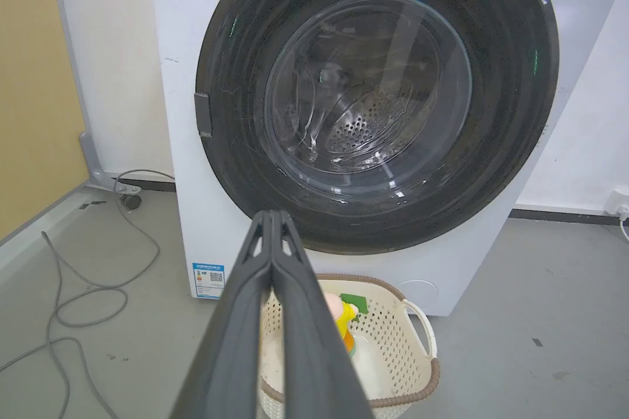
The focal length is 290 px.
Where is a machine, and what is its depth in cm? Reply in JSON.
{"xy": [364, 111], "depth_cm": 46.4}
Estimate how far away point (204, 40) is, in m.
0.365
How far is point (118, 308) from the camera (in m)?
0.668
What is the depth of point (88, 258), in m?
0.802
